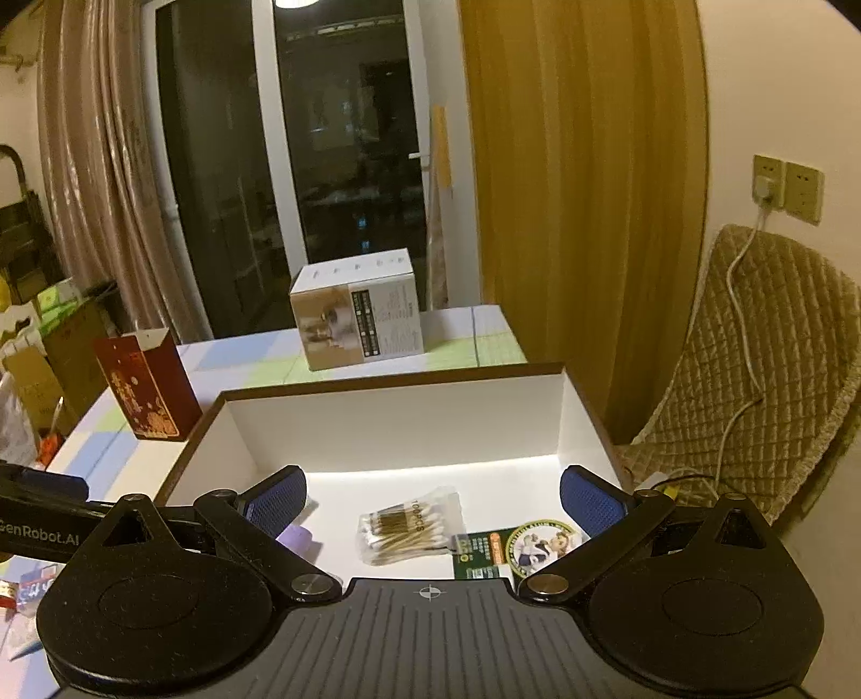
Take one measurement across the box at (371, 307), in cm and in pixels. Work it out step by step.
Actual size ≈ 17.9 cm
Edge pixels: (296, 320), (417, 300)
Size in pixels = sqrt((417 - 296)^2 + (320 - 300)^2) = 123 px
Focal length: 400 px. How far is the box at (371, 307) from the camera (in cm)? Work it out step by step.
Depth = focal length * actual size / size in pixels = 400 * 17.9 / 123 = 58.2 cm
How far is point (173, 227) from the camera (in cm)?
154.3
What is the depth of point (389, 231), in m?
1.693
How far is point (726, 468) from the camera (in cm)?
57.7
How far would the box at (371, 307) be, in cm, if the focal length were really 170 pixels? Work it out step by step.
Depth = focal length * actual size / size in pixels = 170 * 17.9 / 123 = 24.7 cm
